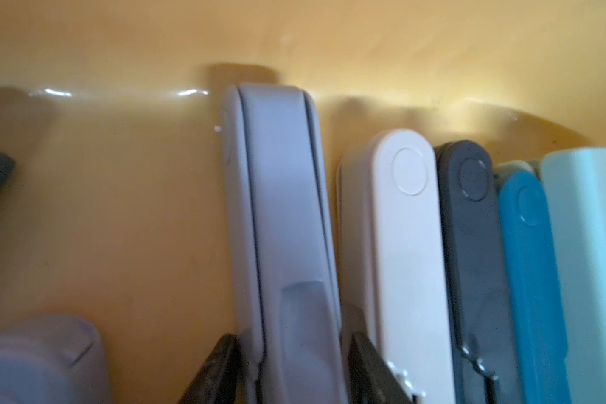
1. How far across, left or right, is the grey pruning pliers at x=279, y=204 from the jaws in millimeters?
3 millimetres left
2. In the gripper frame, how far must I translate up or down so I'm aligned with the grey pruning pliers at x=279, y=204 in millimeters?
50 millimetres up
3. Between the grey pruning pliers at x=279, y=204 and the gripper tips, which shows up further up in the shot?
the grey pruning pliers at x=279, y=204
